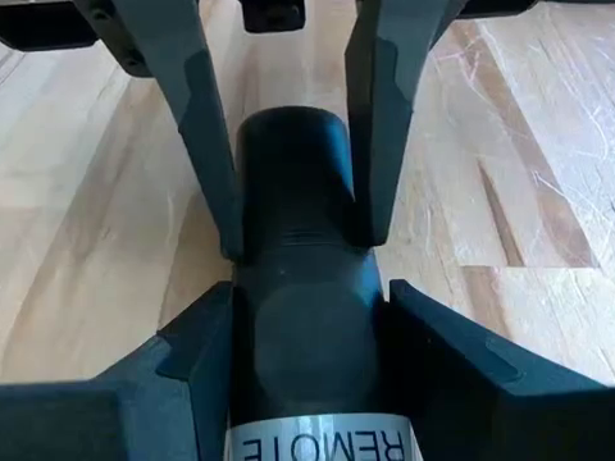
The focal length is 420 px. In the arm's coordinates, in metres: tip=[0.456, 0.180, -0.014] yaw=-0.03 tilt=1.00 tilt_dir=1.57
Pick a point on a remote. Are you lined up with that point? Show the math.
Remote: at (296, 192)
Spot straight below the gripper: (320, 301)
Error right in the image ≈ -0.006 m
Error up in the image ≈ 0.026 m
Image right, in the arm's axes = (cos(yaw), sin(yaw)) = (cos(-0.03), sin(-0.03)) = (1.000, -0.030)
Image up, in the arm's axes = (-sin(yaw), cos(yaw)) = (0.030, 1.000)
Move = error right * image right + error up * image up = -0.006 * (1.000, -0.030) + 0.026 * (0.030, 1.000) = (-0.005, 0.026) m
New position = tip + move = (0.456, 0.180) + (-0.005, 0.026) = (0.451, 0.206) m
Length of the move = sqrt((-0.005)^2 + 0.026^2) = 0.026 m
Lined up (within 0.02 m)? 0.026 >= 0.02, so no
